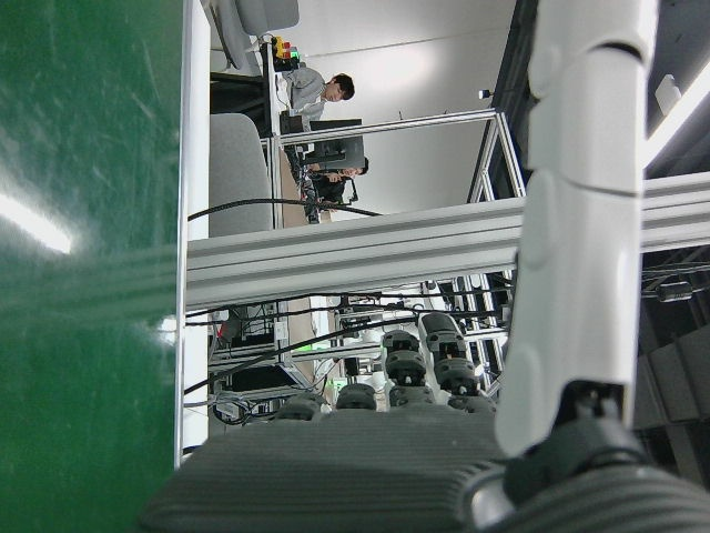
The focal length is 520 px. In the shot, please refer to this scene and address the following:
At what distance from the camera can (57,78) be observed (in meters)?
0.21

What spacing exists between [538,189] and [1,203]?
0.17 metres

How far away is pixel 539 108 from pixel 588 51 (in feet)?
0.04

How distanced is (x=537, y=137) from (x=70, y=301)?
0.19m

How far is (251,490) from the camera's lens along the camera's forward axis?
0.243ft

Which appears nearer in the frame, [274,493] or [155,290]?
[274,493]

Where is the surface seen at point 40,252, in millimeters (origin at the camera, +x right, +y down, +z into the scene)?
(-117, -7, 190)

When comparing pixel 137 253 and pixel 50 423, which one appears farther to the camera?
pixel 137 253

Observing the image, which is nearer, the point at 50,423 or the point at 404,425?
the point at 404,425

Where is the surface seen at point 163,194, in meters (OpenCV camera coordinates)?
(-0.122, -0.048, 0.326)

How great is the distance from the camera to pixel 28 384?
17.5cm

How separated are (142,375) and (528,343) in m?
0.24

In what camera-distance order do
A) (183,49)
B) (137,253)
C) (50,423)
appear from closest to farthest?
1. (50,423)
2. (137,253)
3. (183,49)

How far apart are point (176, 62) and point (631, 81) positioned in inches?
14.91

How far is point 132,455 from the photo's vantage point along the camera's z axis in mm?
245

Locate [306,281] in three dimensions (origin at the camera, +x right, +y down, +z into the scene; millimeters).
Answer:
(-44, 10, 459)

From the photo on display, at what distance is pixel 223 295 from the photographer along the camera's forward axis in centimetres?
46.0

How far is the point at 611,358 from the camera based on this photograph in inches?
2.56

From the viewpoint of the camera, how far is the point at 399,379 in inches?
8.98

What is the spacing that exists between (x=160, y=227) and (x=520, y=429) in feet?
0.94

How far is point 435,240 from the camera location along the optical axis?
0.46 m

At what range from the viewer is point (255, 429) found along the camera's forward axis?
8.9 centimetres

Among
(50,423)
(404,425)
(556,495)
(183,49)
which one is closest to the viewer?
(556,495)
